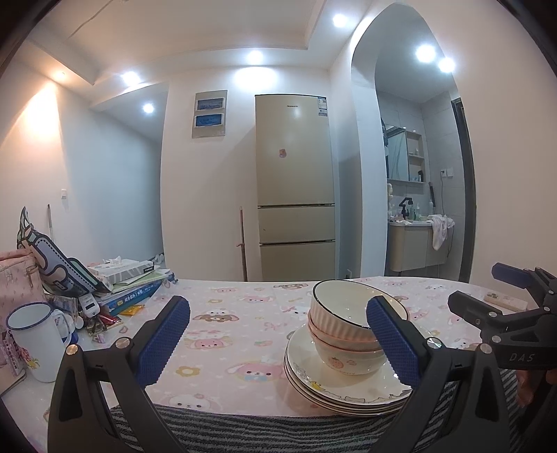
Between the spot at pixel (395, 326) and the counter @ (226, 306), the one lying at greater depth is the counter @ (226, 306).
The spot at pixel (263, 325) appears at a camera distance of 39cm.
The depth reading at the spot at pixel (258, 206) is 137cm.
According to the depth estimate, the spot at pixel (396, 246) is 160cm from the camera.
